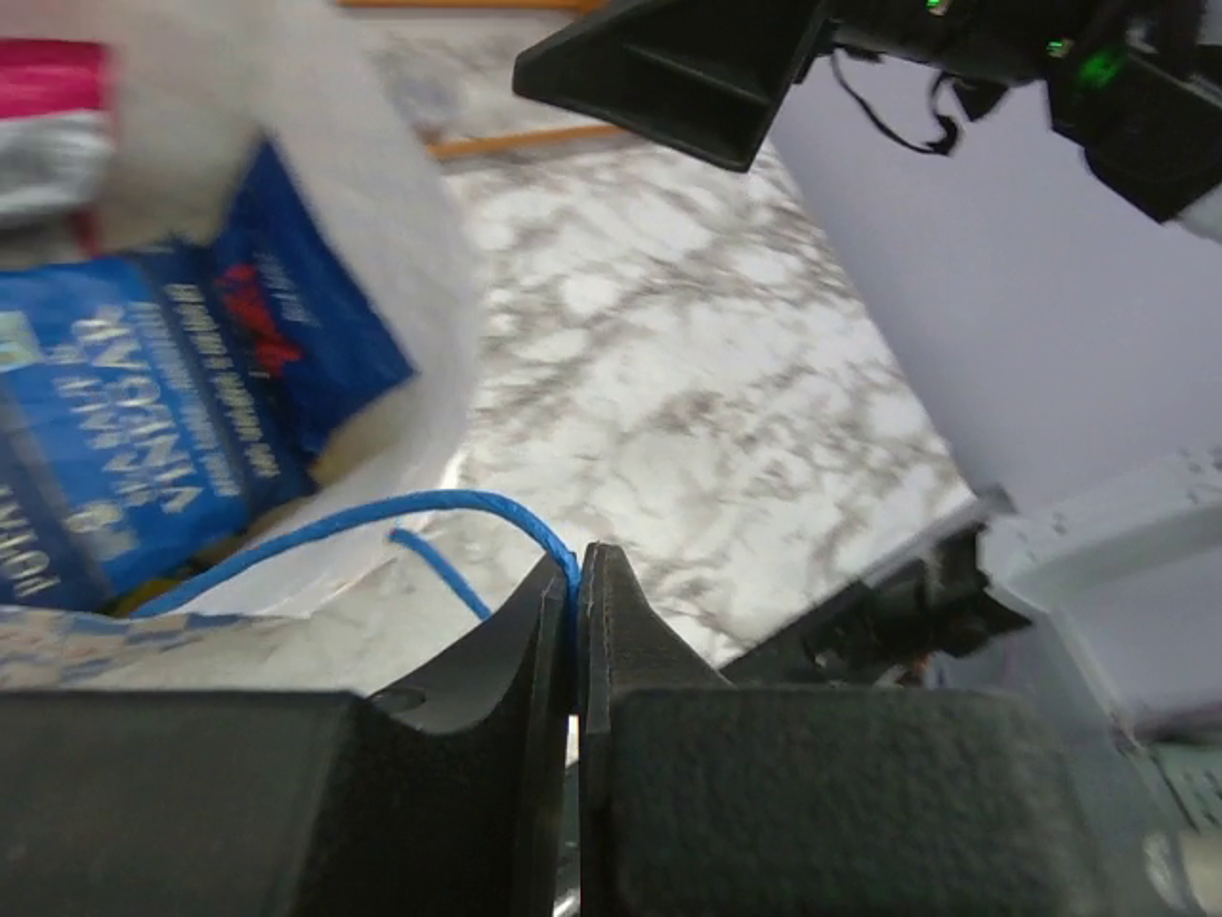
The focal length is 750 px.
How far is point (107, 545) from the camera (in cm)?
30.2
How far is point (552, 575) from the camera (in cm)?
12.4
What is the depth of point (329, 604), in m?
0.451
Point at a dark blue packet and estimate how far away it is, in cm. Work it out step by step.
Location: (146, 449)
Endpoints: (105, 259), (162, 572)
Size in the image = √((162 - 105)² + (572 - 259)²) = 318 px
Physical size ≈ 14.2 cm
Depth = focal length × physical size / size in the image = 750 × 14.2 / 318 = 33.5 cm
